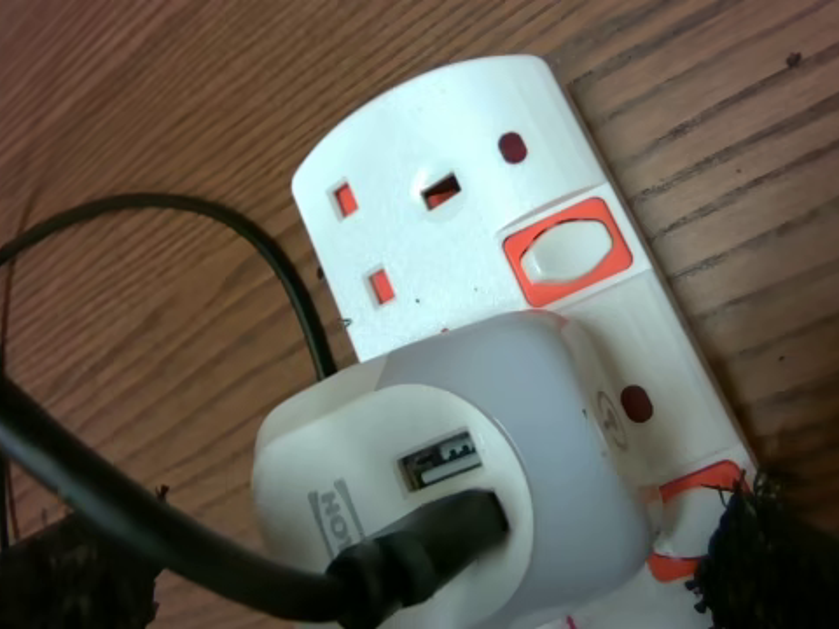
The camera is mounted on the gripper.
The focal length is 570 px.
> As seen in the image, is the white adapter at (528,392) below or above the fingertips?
above
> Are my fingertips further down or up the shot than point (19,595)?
up
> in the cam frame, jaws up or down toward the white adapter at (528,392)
up
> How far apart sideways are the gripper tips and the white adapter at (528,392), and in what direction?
right 1.2 cm
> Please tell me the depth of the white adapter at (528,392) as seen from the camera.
7.9 cm
